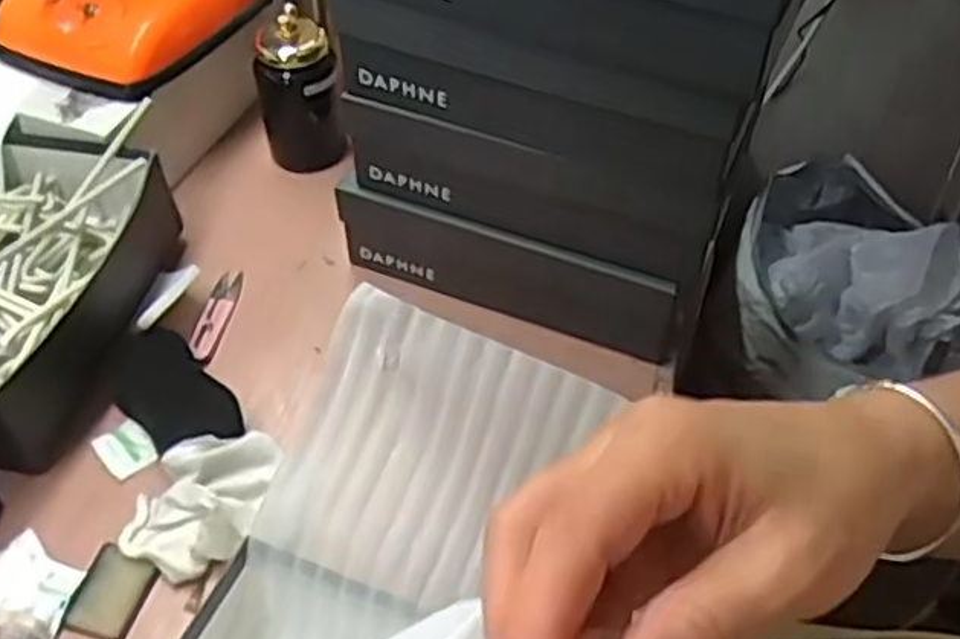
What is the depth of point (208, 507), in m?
0.649
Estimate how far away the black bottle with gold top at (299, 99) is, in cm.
89.9
